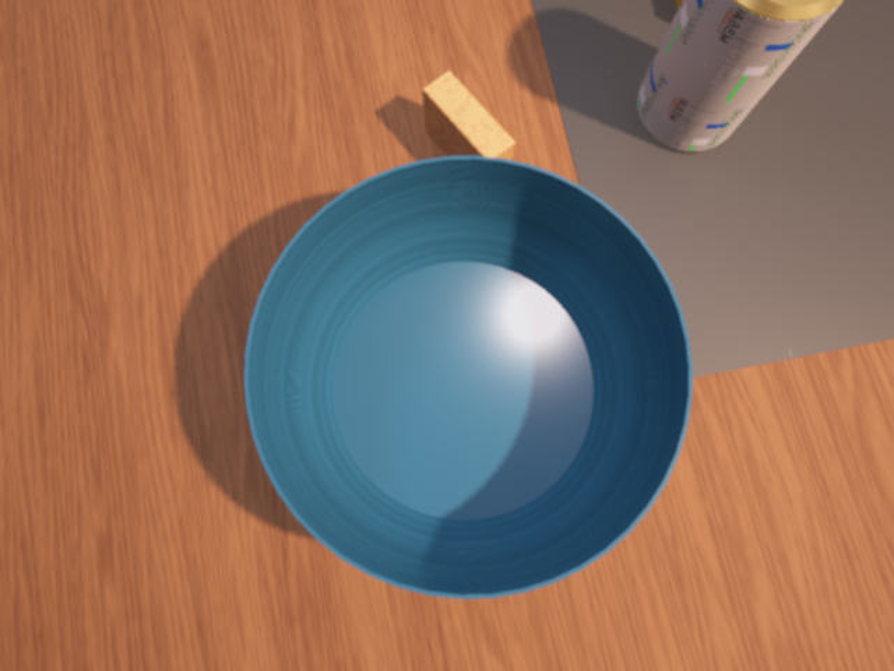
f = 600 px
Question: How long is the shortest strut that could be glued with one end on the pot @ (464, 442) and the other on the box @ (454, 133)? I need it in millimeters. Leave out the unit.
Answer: 24

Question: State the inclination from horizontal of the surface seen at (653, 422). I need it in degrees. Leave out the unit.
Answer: 80

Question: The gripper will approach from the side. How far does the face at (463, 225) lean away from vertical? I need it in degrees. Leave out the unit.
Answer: 23

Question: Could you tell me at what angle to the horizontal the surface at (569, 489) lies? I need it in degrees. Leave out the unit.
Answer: 58

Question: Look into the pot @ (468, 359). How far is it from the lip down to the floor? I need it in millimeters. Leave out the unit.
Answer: 82

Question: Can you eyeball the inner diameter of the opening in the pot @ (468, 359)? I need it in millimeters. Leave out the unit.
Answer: 197

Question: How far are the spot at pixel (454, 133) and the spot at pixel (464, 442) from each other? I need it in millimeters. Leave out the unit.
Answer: 179

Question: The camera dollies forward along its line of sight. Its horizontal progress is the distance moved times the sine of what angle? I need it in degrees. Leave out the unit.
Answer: 13

